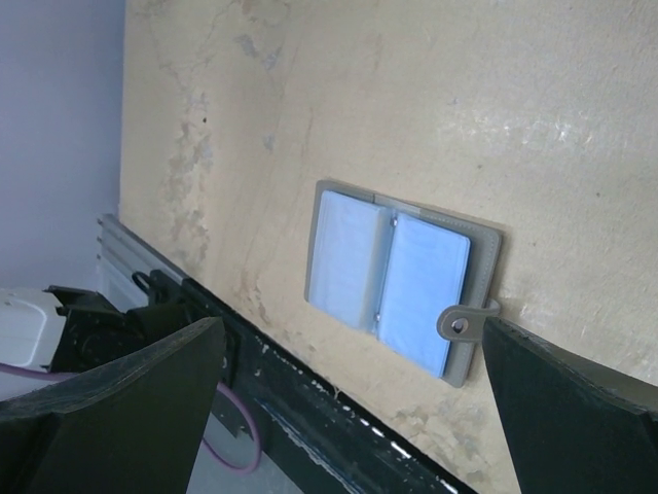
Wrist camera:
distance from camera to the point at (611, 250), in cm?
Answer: The camera is 21.6 cm from the point at (611, 250).
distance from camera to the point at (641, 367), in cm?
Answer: The camera is 21.1 cm from the point at (641, 367).
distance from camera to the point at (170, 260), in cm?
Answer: The camera is 57.5 cm from the point at (170, 260).
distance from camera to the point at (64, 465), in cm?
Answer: The camera is 7.0 cm from the point at (64, 465).
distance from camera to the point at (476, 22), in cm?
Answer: The camera is 25.6 cm from the point at (476, 22).
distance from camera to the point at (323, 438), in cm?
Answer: The camera is 38.7 cm from the point at (323, 438).
